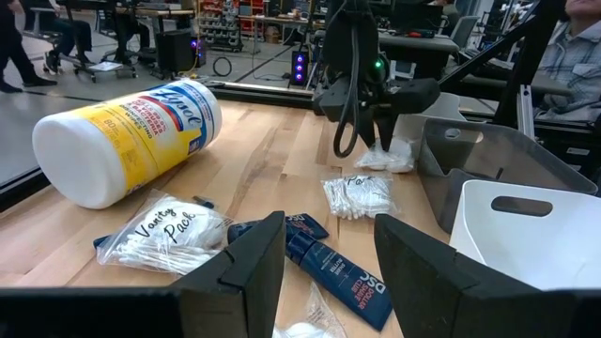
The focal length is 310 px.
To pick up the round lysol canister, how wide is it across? 10.1 cm
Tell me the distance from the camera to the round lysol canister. 31.7 cm
